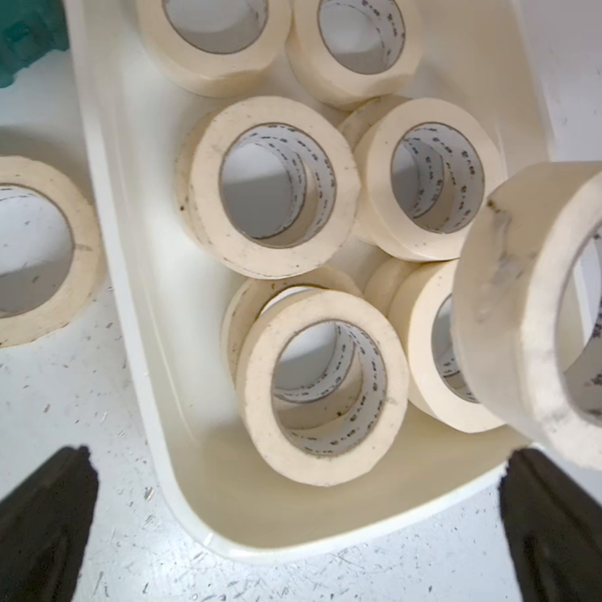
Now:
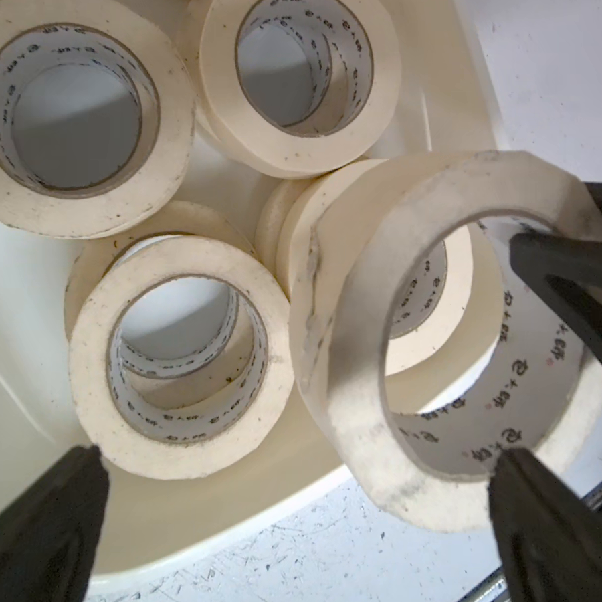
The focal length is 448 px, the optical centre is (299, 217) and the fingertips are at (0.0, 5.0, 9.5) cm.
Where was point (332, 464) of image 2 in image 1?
[415, 501]
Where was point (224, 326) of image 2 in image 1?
[331, 370]
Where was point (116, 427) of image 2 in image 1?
[272, 429]
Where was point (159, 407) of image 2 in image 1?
[286, 425]
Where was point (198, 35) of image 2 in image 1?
[368, 146]
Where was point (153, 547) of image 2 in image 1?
[276, 537]
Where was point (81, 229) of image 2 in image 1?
[271, 270]
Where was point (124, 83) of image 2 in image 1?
[289, 171]
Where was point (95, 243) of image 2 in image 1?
[263, 284]
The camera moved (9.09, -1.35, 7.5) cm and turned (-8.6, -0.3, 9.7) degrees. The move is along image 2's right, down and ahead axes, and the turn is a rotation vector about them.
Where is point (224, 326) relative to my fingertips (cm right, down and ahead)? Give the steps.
Same point in image 1: (331, 370)
Lens distortion: small
Corrected for the turn = (331, 370) rotated by (8.6, 0.3, -9.7) degrees = (351, 291)
Shift in x = 351 − 224 = 127 px
Pixels from centre = 351 − 299 = 52 px
Depth = (focal length × move right − pixels from centre × move ahead) / shift = (448 × 9.09 − 52 × 7.5) / 127 = (4072.32 − 390) / 127 = 3682.32 / 127 = 29.0 cm
Right of the camera ≈ -4.9 cm
Down from the camera ≈ 6.6 cm
From the fingertips = (right, down, depth) − fingertips = (-4.9, 6.6, 29.0) − (0.0, 5.0, 9.5) = (-4.9, 1.6, 19.5) cm
Is that point where the fingertips would close? no
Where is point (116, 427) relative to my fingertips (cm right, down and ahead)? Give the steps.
Same point in image 1: (272, 429)
Lens distortion: small
Corrected for the turn = (272, 429) rotated by (8.6, 0.3, -9.7) degrees = (304, 353)
Shift in x = 304 − 116 = 188 px
Pixels from centre = 304 − 299 = 5 px
Depth = (focal length × move right − pixels from centre × move ahead) / shift = (448 × 9.09 − 5 × 7.5) / 188 = (4072.32 − 37.5) / 188 = 4034.82 / 188 = 21.5 cm
Right of the camera ≈ -8.8 cm
Down from the camera ≈ 9.4 cm
From the fingertips = (right, down, depth) − fingertips = (-8.8, 9.4, 21.5) − (0.0, 5.0, 9.5) = (-8.8, 4.4, 12.0) cm
Is that point where the fingertips would close? no
